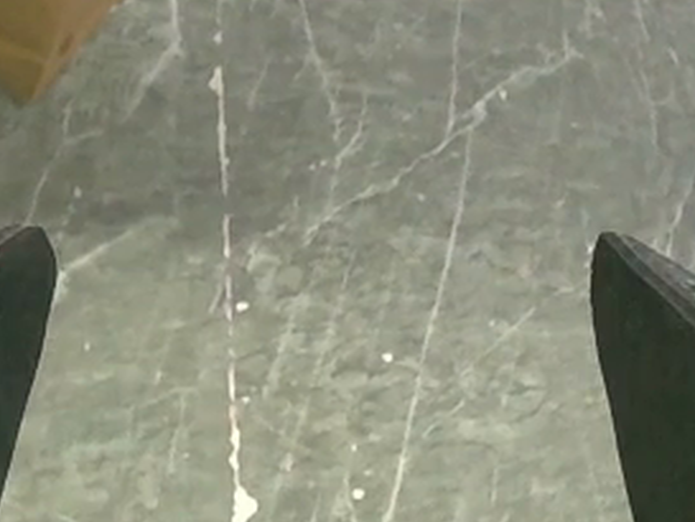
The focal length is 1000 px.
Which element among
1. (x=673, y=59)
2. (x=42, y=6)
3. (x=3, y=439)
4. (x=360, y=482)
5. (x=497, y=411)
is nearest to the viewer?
(x=3, y=439)

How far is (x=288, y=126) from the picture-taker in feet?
2.38

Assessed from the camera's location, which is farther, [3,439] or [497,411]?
[497,411]

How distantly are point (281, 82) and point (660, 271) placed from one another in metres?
0.63

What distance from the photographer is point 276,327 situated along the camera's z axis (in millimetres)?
672

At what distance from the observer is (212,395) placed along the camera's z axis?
638 mm

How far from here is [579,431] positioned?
770 mm

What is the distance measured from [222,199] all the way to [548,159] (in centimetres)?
30.6

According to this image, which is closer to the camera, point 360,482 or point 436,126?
point 360,482

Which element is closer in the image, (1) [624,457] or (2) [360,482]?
(1) [624,457]

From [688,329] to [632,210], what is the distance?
2.616 feet

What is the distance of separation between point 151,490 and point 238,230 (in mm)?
176

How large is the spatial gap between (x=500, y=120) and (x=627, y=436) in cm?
71.5

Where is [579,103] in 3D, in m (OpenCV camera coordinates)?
(0.208, -0.142, 0.882)

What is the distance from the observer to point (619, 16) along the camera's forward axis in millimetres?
951

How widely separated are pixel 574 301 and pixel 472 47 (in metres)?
0.23

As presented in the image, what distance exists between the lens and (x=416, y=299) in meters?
0.73

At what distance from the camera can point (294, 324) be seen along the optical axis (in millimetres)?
680

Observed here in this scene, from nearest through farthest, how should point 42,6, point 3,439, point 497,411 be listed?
point 3,439, point 42,6, point 497,411

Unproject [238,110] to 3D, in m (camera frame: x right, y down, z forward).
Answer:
(-0.078, -0.108, 0.708)

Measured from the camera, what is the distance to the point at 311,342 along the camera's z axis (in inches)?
26.87

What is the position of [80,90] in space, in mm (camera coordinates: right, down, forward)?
(-177, -113, 653)

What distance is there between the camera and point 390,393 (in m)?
0.70
